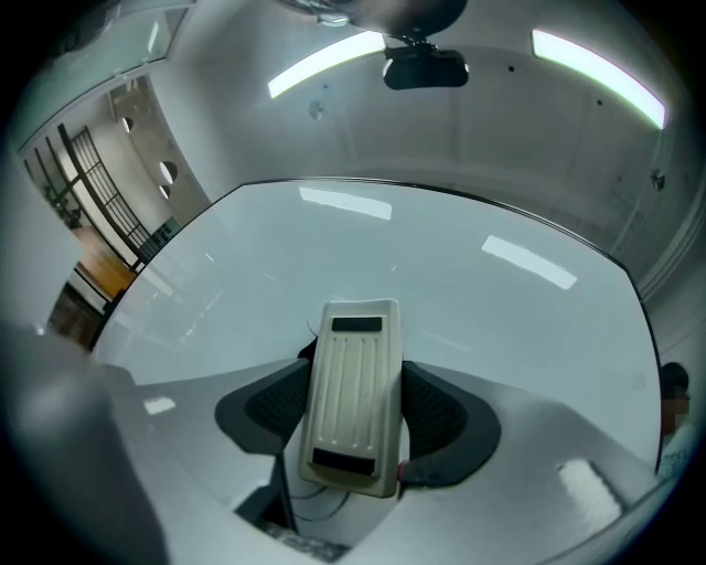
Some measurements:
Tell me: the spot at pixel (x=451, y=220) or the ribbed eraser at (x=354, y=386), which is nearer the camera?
ribbed eraser at (x=354, y=386)

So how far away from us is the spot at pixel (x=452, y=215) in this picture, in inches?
8.4

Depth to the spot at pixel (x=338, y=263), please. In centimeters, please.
18.2

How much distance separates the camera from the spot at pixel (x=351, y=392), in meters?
0.076

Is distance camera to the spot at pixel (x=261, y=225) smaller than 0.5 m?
Yep

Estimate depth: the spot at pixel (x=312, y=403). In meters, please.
0.075

